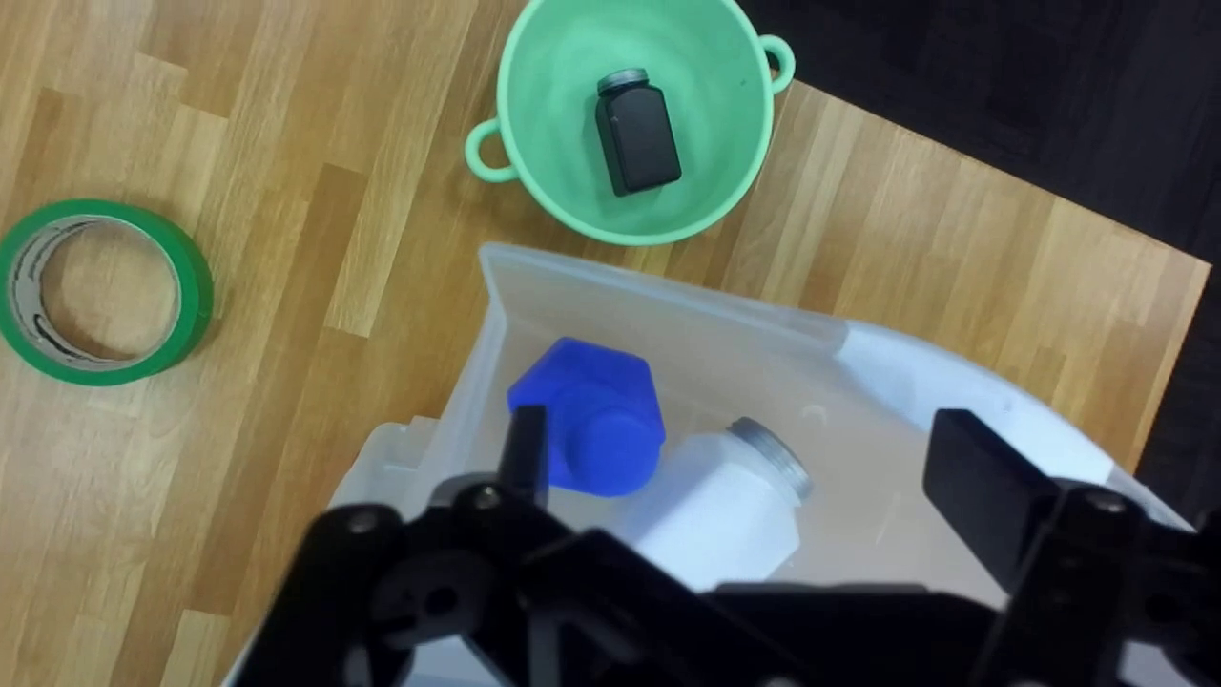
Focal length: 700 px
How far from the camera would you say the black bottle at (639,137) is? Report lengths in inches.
The black bottle at (639,137) sits about 16.0in away.
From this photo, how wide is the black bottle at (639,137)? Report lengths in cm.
Roughly 4.1cm.
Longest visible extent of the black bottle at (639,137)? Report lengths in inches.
About 2.7in, I think.
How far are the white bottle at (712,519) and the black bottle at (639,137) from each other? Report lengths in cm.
About 27.2cm apart.
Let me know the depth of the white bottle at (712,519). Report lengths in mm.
Depth: 192mm.
